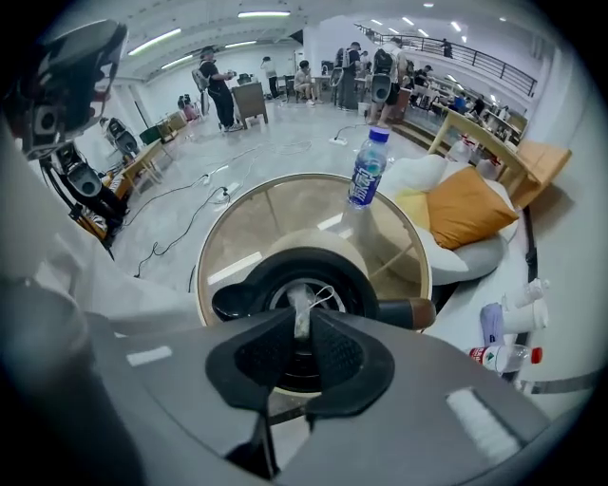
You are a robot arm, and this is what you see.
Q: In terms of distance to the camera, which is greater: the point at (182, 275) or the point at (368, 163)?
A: The point at (182, 275) is more distant.
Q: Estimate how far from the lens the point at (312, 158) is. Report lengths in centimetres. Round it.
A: Looks like 139 cm.
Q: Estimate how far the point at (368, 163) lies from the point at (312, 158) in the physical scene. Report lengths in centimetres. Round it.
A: Somewhere around 130 cm.
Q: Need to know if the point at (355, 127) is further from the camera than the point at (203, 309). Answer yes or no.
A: Yes.
